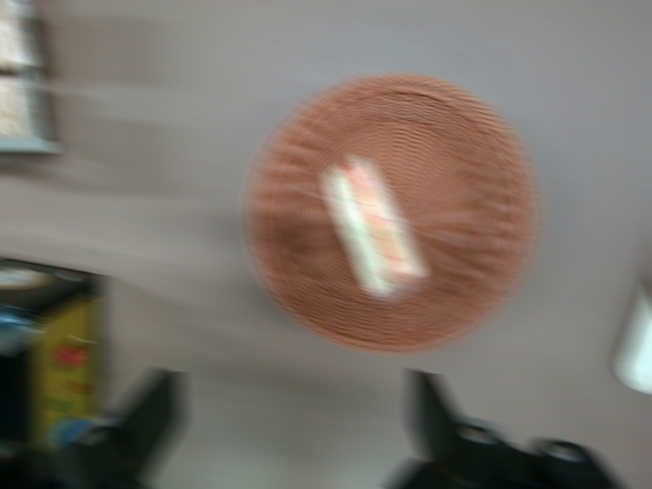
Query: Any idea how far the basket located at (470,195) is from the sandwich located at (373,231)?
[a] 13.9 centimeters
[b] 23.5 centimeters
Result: [a]
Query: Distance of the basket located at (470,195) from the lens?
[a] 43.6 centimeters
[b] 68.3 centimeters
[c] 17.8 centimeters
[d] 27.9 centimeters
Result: [a]
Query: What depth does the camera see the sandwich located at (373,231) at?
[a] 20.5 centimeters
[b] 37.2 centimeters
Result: [b]
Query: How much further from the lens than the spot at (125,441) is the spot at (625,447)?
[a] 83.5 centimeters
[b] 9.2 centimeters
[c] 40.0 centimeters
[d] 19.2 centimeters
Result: [c]
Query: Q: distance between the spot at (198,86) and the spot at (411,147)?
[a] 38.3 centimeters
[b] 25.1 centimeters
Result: [b]
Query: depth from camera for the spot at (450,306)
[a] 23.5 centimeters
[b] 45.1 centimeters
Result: [b]
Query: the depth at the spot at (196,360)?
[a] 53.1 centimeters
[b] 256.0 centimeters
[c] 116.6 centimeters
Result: [a]
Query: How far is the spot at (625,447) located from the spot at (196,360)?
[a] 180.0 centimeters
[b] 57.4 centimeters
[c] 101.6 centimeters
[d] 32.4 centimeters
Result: [b]
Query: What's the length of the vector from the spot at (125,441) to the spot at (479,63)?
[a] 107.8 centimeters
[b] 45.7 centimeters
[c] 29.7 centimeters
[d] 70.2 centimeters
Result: [b]
